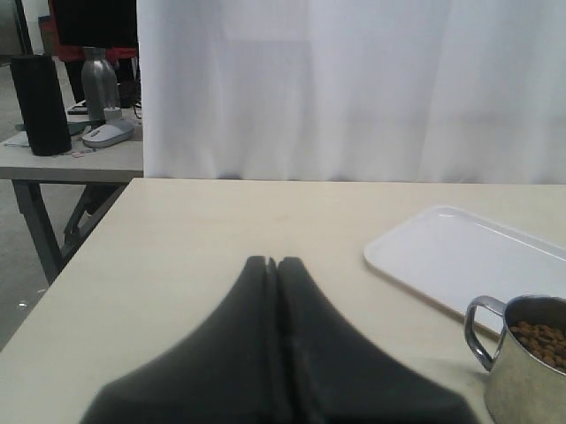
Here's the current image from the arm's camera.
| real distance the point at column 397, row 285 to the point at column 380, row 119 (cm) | 29.4 |
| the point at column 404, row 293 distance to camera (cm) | 46.1 |
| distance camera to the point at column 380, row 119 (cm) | 67.3 |
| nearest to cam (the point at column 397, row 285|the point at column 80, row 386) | point at column 80, row 386 |
